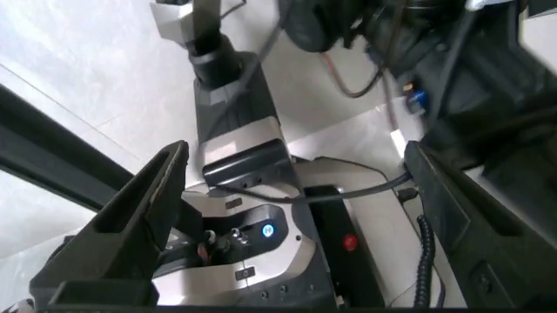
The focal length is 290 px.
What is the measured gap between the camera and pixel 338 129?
46.53 inches

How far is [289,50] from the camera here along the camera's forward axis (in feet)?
2.88

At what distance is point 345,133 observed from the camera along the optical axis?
1.16 m

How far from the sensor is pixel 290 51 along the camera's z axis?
0.88 meters

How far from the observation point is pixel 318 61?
3.076 feet

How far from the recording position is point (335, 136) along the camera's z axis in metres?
1.17
